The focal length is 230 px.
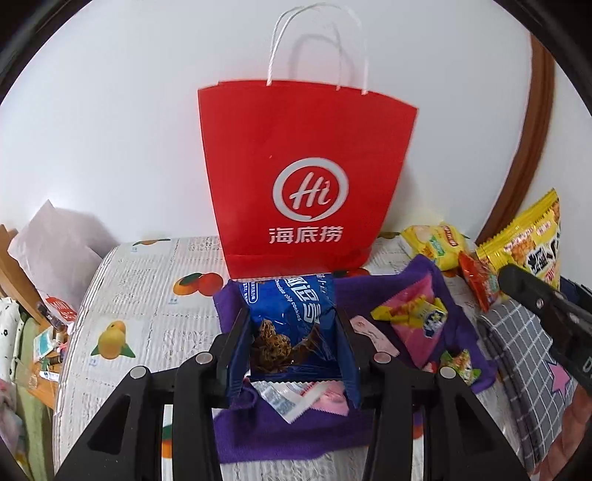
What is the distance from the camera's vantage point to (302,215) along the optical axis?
0.27 meters

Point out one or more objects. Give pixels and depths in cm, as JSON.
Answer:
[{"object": "blue chocolate chip cookie packet", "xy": [292, 322], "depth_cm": 10.6}, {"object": "upright red paper bag", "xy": [303, 174], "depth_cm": 22.8}, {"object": "purple towel", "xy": [458, 326], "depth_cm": 25.2}, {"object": "fruit-print bedcover", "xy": [148, 296], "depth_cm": 30.6}]

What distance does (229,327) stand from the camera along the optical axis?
24.4 centimetres

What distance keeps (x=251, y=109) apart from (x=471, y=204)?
22.18 inches

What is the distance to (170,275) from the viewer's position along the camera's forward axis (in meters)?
0.34

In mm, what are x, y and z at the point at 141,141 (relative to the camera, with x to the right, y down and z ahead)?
(-238, -184, 269)

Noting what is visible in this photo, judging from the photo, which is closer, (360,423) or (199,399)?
(199,399)

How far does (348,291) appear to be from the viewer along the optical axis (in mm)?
308

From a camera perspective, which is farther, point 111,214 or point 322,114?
point 111,214

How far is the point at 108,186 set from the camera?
305mm

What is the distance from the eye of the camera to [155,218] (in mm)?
375

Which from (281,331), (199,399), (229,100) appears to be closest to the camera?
(199,399)

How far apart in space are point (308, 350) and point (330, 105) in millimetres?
201

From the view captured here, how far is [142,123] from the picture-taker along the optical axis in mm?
248

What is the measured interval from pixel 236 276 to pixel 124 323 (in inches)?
7.71

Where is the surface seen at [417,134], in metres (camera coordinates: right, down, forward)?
(0.224, -0.218, 0.313)

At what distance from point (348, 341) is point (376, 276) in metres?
0.25

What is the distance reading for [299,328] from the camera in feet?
0.35
